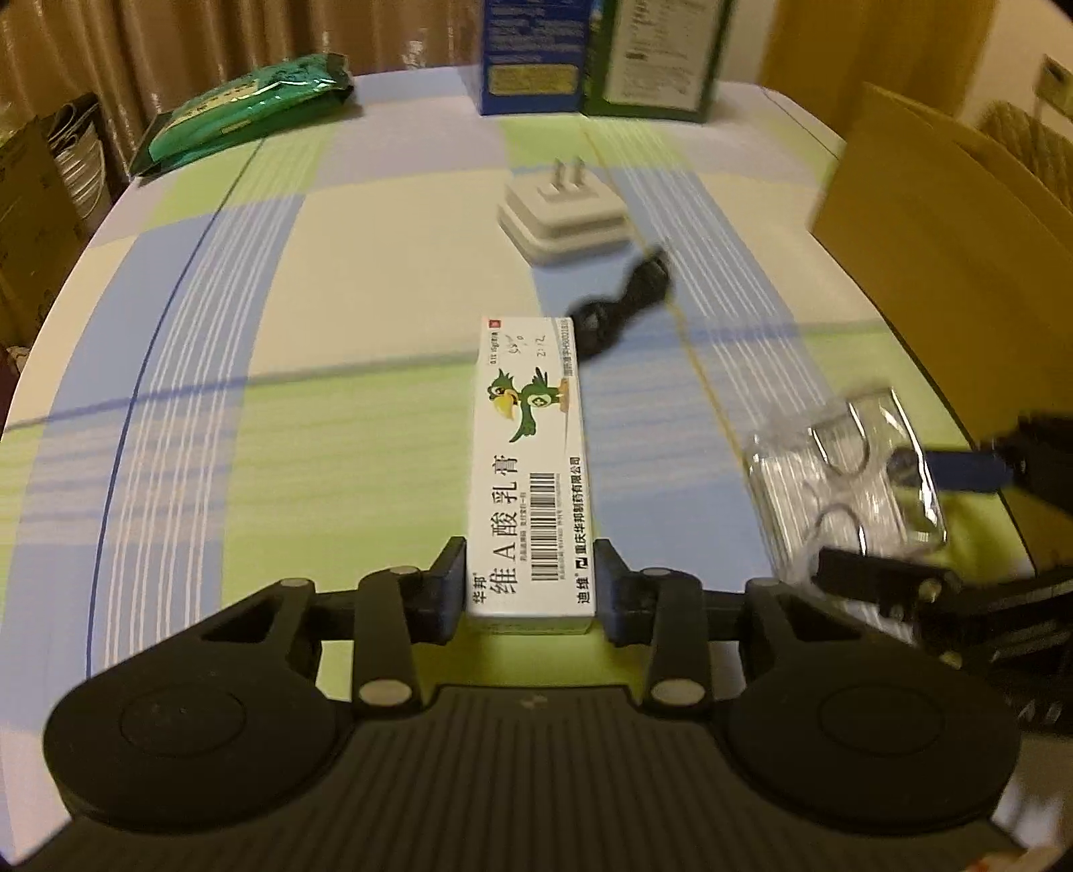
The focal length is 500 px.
Q1. Before I do anything, I need to know how wide the white box @ x=529, y=469 is. [centimetres] Leave out the unit.
A1. 3.7

Q2. I'd like the distance from the camera to the white box @ x=529, y=469. [centimetres] Leave out the unit.
A2. 15.9

